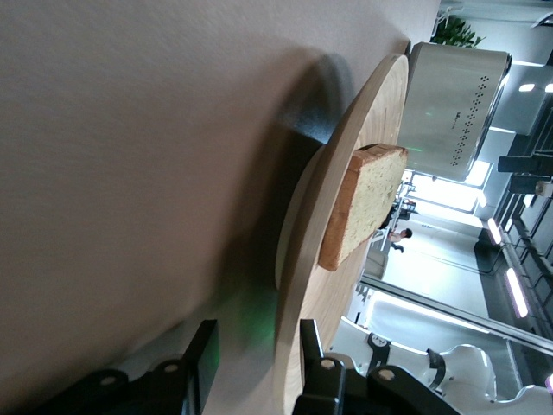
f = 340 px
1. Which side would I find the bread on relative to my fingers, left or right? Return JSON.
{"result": "right"}
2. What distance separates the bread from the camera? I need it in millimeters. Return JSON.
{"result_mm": 258}
